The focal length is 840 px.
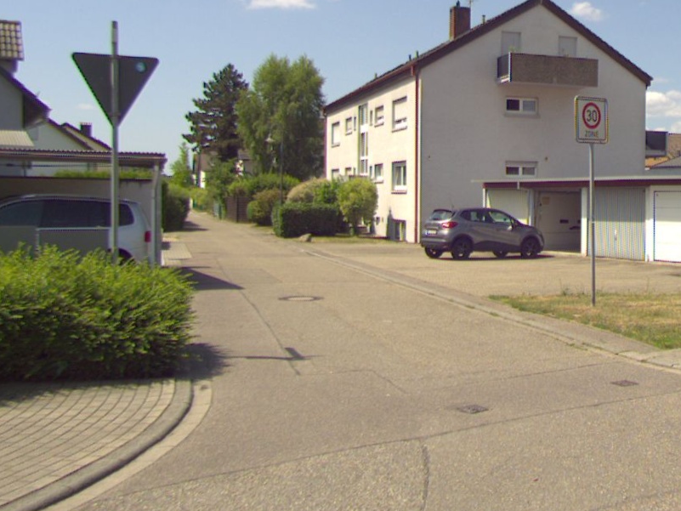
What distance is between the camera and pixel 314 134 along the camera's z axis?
64.9 m

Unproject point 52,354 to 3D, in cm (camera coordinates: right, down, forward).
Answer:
(-240, 80, 784)

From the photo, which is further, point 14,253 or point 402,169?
point 402,169

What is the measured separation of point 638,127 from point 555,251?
499 inches

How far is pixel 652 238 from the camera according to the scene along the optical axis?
2376 centimetres

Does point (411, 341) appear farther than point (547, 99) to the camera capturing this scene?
No

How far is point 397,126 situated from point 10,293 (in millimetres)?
31536

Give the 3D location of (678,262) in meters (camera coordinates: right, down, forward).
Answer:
(9.46, 0.23, 22.50)

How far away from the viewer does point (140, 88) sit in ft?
30.7

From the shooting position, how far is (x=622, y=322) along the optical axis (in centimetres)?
1058

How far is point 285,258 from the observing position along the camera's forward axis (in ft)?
82.1

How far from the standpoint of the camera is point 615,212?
82.6 ft

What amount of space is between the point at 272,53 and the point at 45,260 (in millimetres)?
59643

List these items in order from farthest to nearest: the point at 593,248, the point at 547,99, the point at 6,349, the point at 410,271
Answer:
the point at 547,99
the point at 593,248
the point at 410,271
the point at 6,349

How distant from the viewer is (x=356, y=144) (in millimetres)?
46514

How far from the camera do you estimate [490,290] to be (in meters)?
15.6

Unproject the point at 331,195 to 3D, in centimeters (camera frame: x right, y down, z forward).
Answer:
(-29, -287, 4240)

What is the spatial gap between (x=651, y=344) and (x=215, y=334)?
5.18m

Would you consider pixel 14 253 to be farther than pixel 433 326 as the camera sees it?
No

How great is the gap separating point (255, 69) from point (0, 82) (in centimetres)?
4287

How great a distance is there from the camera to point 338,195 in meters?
38.9

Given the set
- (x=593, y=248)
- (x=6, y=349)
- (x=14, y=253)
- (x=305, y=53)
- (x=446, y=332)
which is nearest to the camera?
(x=6, y=349)

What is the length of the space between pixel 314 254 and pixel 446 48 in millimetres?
12141
